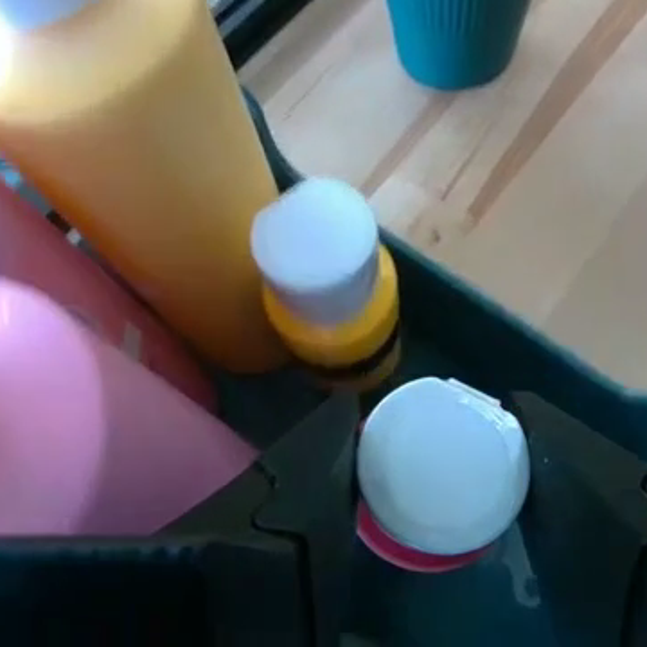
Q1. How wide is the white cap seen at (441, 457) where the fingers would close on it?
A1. Best guess: 1.0 inches.

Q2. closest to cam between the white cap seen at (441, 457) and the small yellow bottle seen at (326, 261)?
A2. The white cap is nearer.

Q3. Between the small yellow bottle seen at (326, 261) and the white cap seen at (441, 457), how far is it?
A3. Estimated: 1.9 inches.

